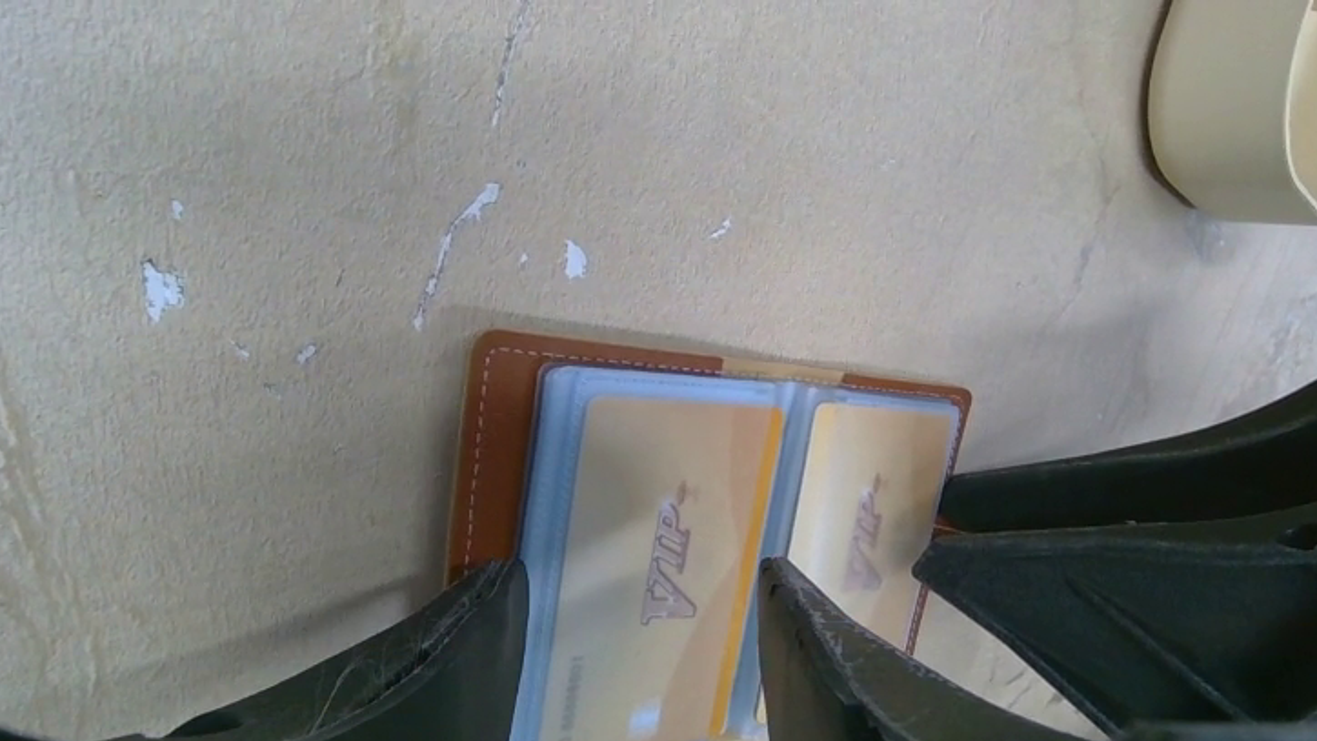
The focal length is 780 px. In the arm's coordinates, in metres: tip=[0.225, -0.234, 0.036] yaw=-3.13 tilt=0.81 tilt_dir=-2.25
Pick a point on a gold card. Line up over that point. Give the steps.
Gold card: at (677, 456)
Going straight down, the gripper lands at: (596, 548)
Error right in the image ≈ 0.019 m
Error up in the image ≈ 0.017 m
Image right, in the arm's axes = (cos(yaw), sin(yaw)) = (cos(-3.13), sin(-3.13)) = (-1.000, -0.012)
Image up, in the arm's axes = (-sin(yaw), cos(yaw)) = (0.012, -1.000)
Move = error right × image right + error up × image up = 0.019 × (-1.000, -0.012) + 0.017 × (0.012, -1.000) = (-0.019, -0.017) m
New position = tip + move = (0.225, -0.234) + (-0.019, -0.017) = (0.206, -0.251) m
Distance to move = √((-0.019)² + (-0.017)²) = 0.025 m
Lined up before the move (within 0.02 m)? 0.025 ≥ 0.02, so no
